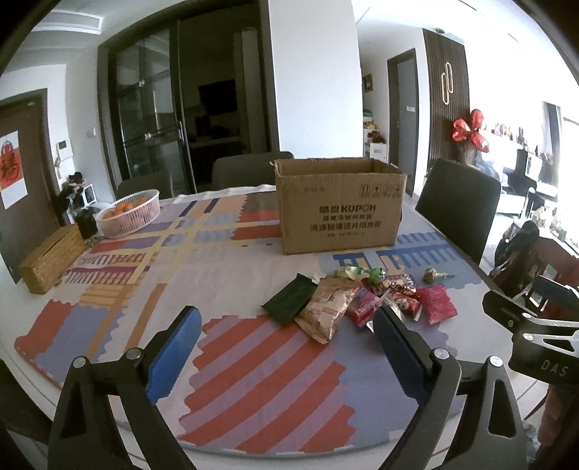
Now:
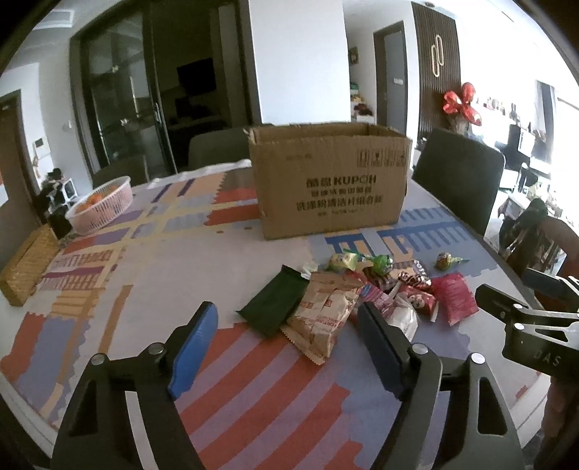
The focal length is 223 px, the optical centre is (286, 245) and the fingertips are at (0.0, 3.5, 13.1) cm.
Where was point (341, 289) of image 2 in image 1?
[342, 289]
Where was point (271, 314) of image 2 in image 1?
[287, 309]
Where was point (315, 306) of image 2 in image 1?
[322, 301]
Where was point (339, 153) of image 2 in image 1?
[346, 186]
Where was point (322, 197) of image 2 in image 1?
[331, 221]
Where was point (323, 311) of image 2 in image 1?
[327, 304]
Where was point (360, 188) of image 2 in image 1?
[362, 215]
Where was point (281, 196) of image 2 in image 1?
[298, 219]
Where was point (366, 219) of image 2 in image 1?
[367, 241]
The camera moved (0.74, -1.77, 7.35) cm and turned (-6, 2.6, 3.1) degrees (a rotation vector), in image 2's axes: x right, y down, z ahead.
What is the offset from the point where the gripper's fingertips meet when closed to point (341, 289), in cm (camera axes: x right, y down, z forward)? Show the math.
Same point in image 1: (342, 289)
Lens distortion: small
Without the rotation = (342, 289) rotated by (6, -2.6, -3.1) degrees = (332, 262)
Disparity in y = 262 − 289 = -27 px
Pixels from centre = 262 − 245 = 17 px
Depth = (focal length × move down − pixels from centre × move ahead) ÷ disparity = (223 × (-1.77) − 17 × 7.35) ÷ (-27) = (-394.71 − 124.95) ÷ (-27) = -519.66 ÷ (-27) = 19.2 cm
Right of the camera ≈ 4.9 cm
Down from the camera ≈ 3.9 cm
Offset = (right, down, depth) − fingertips = (4.9, 3.9, 19.2) − (0.0, 3.5, 13.1) = (4.9, 0.4, 6.1) cm
Between the fingers? no
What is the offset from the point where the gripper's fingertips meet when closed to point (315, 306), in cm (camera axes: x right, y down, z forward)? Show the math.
Same point in image 1: (322, 301)
Lens distortion: small
Without the rotation = (322, 301) rotated by (6, -2.6, -3.1) degrees = (313, 275)
Disparity in y = 275 − 306 = -31 px
Pixels from centre = 275 − 245 = 30 px
Depth = (focal length × move down − pixels from centre × move ahead) ÷ disparity = (223 × (-1.77) − 30 × 7.35) ÷ (-31) = (-394.71 − 220.5) ÷ (-31) = -615.21 ÷ (-31) = 19.8 cm
Right of the camera ≈ 2.7 cm
Down from the camera ≈ 5.6 cm
Offset = (right, down, depth) − fingertips = (2.7, 5.6, 19.8) − (0.0, 3.5, 13.1) = (2.7, 2.1, 6.7) cm
Between the fingers? no
